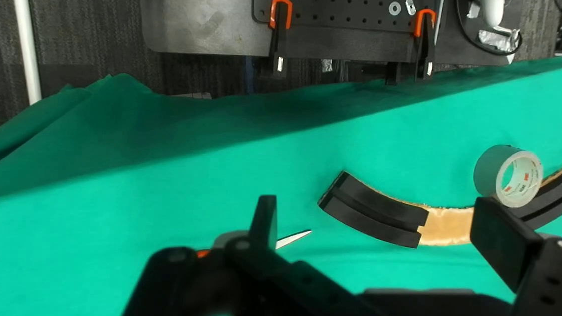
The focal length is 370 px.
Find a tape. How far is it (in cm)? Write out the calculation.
Pixel: (515, 194)
Opposite edges: (476, 165), (539, 186)
Size in the image = √((539 − 476)² + (186 − 165)²) = 66 px
Real size ≈ 11.3 cm
Depth = focal length × real size / size in the image = 370 × 11.3 / 66 = 63.3 cm
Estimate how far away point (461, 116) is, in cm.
58.9
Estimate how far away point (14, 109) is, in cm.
114.7
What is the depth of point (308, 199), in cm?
53.5
